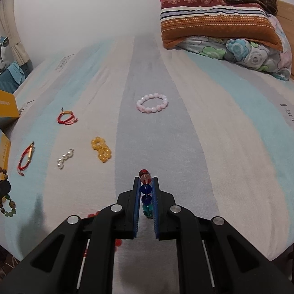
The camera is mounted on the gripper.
What's the distance from my viewpoint to the spot at pixel column 79, row 59? Use a full sentence.
Answer: From the lens, the spot at pixel column 79, row 59 is about 71.1 cm away.
What's the distance from my viewpoint to the spot at pixel column 217, row 108? Use a full sentence.
Answer: From the lens, the spot at pixel column 217, row 108 is about 28.6 cm away.
What's the distance from my viewpoint to the spot at pixel column 126, row 136? Use a full sentence.
Answer: From the lens, the spot at pixel column 126, row 136 is about 25.9 cm away.
What's the distance from my viewpoint to the spot at pixel column 106, row 114? Use a full sentence.
Answer: From the lens, the spot at pixel column 106, row 114 is about 30.6 cm away.
What's the distance from my viewpoint to the spot at pixel column 205, row 157? Use a full sentence.
Answer: From the lens, the spot at pixel column 205, row 157 is about 21.5 cm away.
What's the distance from my viewpoint to the spot at pixel column 82, row 115? Use a full sentence.
Answer: From the lens, the spot at pixel column 82, row 115 is about 31.7 cm away.
